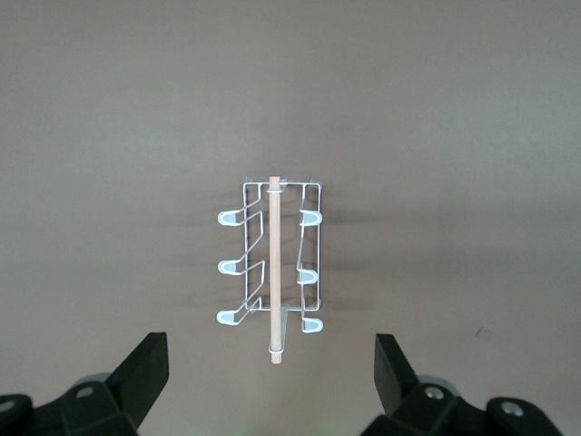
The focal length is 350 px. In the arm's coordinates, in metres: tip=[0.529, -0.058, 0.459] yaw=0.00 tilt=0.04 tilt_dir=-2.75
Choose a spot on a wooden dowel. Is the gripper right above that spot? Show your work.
Wooden dowel: at (275, 181)
Spot straight below the gripper: (296, 230)
Offset right in the image ≈ -0.020 m
Offset up in the image ≈ 0.084 m
Image right, in the arm's axes = (cos(yaw), sin(yaw)) = (cos(0.00), sin(0.00)) = (1.000, 0.000)
Image up, in the arm's axes = (-sin(yaw), cos(yaw)) = (0.000, 1.000)
Move = offset right × image right + offset up × image up = -0.020 × (1.000, 0.000) + 0.084 × (0.000, 1.000) = (-0.020, 0.084) m
Target = tip + move = (0.529, -0.058) + (-0.020, 0.084) = (0.509, 0.026) m
Length of the move = √((-0.020)² + 0.084²) = 0.086 m
Lined up (within 0.02 m)? 0.086 ≥ 0.02, so no
